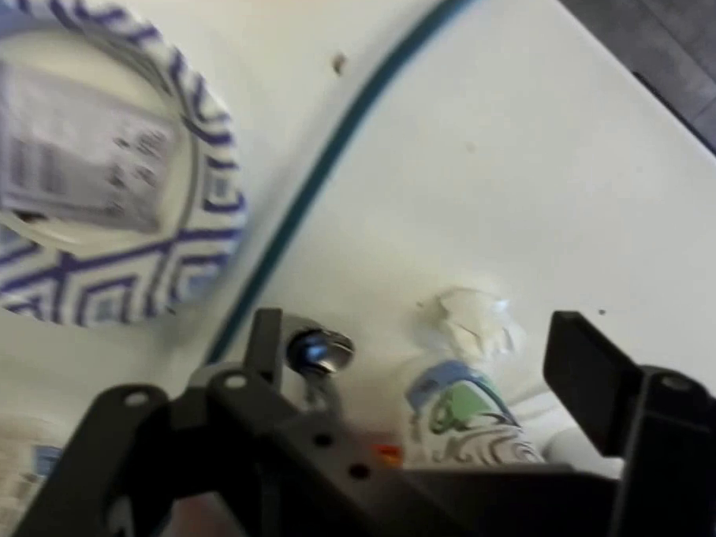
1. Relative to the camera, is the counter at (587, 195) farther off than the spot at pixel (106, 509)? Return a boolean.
True
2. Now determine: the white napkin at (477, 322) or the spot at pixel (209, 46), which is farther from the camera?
white napkin at (477, 322)
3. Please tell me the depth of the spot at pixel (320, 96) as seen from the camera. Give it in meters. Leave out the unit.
0.268
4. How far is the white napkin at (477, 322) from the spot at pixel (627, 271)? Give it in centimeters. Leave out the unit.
9.2
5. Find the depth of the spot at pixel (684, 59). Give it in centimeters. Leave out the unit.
110.3
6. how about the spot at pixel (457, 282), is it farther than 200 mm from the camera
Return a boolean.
True
